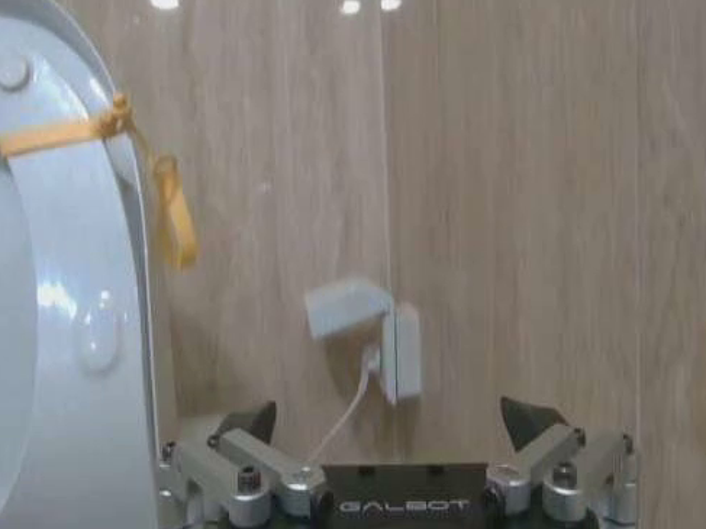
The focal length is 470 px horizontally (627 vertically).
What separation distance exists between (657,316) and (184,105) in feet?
2.248

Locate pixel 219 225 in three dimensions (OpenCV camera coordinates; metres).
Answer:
(-0.207, -0.046, 0.741)

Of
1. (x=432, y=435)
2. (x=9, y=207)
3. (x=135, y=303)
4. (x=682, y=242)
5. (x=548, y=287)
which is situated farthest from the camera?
(x=432, y=435)

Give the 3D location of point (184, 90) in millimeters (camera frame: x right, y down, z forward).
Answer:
(-260, -202, 740)

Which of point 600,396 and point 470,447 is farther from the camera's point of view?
point 470,447

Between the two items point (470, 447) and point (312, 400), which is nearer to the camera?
point (470, 447)

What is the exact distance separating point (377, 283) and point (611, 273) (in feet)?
1.718

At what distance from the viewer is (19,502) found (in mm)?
364

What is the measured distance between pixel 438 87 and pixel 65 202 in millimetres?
385

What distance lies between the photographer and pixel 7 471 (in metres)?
0.420

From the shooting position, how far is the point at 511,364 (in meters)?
0.397

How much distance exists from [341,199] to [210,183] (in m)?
0.206

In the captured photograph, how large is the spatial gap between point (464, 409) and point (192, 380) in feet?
1.407

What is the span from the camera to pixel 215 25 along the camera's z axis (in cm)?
75.2

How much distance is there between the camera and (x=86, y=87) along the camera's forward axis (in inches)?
16.65

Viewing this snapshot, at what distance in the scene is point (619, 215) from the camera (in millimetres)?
262

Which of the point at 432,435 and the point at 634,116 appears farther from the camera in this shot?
the point at 432,435

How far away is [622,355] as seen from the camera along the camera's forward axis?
0.263m

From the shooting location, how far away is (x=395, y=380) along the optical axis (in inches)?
25.30

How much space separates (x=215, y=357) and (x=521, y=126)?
53.8 centimetres

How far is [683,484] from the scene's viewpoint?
22.4 centimetres

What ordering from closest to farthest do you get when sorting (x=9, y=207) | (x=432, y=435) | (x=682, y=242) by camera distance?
(x=682, y=242) < (x=9, y=207) < (x=432, y=435)

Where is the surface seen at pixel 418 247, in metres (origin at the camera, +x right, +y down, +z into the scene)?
(0.089, -0.018, 0.638)
